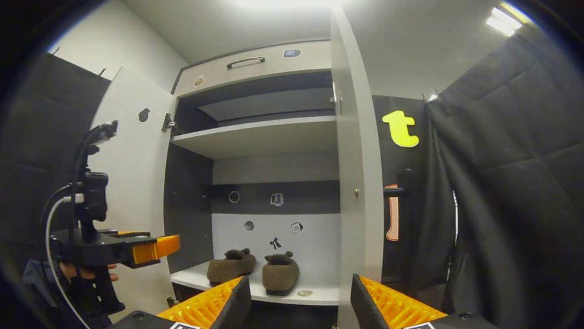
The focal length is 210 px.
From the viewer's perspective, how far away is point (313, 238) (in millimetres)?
638

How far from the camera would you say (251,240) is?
0.68 meters

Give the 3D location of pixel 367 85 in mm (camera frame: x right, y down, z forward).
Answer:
(66, -83, 167)

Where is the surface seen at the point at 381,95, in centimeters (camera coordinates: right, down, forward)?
(54.1, -50.4, 114.2)

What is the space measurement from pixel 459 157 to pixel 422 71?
0.81 meters

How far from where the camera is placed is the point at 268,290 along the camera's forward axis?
1.260 feet

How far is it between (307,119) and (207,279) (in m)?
0.54

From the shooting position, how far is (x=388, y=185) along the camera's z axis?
930 millimetres

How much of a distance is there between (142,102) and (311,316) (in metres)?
0.89

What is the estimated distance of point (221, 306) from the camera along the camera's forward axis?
0.09m

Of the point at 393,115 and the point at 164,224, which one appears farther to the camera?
the point at 393,115

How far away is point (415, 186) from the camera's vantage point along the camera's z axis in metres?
0.92

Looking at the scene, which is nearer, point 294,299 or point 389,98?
point 294,299

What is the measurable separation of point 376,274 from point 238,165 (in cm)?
69.7

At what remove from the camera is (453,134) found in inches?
33.40

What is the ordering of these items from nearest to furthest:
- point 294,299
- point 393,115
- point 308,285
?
point 294,299
point 308,285
point 393,115

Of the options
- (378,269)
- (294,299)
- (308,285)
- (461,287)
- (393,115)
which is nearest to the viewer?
(378,269)

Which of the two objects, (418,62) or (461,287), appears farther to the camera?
(418,62)

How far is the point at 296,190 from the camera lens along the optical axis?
0.70 metres

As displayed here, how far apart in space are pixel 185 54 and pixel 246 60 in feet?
7.31

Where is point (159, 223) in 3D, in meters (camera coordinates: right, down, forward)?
(-0.360, 0.163, 0.451)

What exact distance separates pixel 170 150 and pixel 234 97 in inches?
10.46

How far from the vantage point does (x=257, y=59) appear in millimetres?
537
